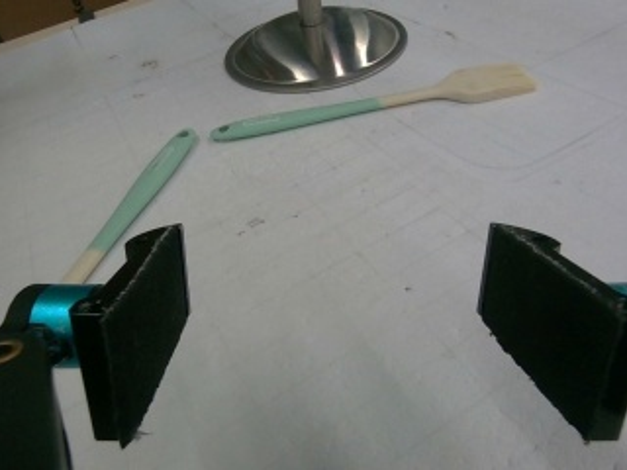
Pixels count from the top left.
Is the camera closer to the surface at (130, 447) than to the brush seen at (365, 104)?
yes
